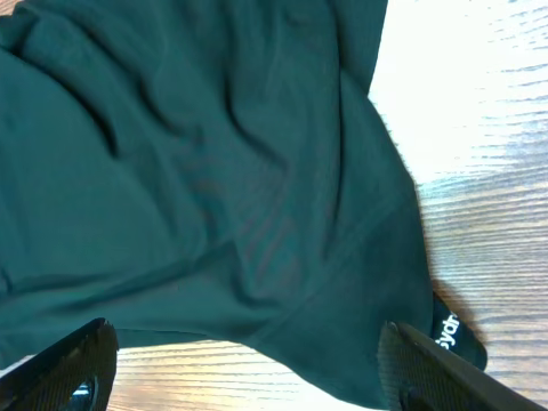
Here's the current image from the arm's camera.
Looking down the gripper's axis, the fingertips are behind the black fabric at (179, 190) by 22.8 centimetres.
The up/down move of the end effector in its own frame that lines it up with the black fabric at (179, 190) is 5.2 centimetres down.
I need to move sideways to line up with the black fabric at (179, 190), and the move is 6.0 centimetres to the left.
